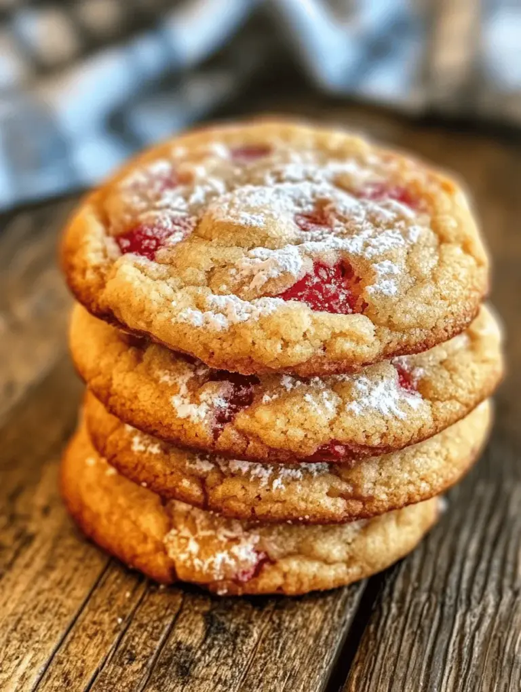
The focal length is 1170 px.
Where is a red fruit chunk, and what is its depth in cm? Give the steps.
Location: (325, 288)
Edge pixels: (279, 294), (357, 282)
Size in pixels = sqrt((357 - 279)^2 + (294 - 282)^2) = 79 px
Actual size: about 1.5 cm
Distance from the camera = focal length * actual size / size in pixels = 1170 * 1.5 / 79 = 22.2 cm
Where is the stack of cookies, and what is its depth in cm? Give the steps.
Location: (273, 356)
Edge pixels: (217, 591), (327, 131)
Size in pixels = sqrt((327 - 217)^2 + (591 - 131)^2) = 473 px
Actual size: about 8.9 cm
Distance from the camera = focal length * actual size / size in pixels = 1170 * 8.9 / 473 = 22.0 cm
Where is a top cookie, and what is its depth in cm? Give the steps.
Location: (280, 250)
Edge pixels: (66, 239), (484, 260)
Size in pixels = sqrt((484 - 66)^2 + (260 - 239)^2) = 419 px
Actual size: about 7.9 cm
Distance from the camera = focal length * actual size / size in pixels = 1170 * 7.9 / 419 = 22.1 cm
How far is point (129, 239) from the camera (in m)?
0.225
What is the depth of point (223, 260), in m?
0.215
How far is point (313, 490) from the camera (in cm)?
21.6
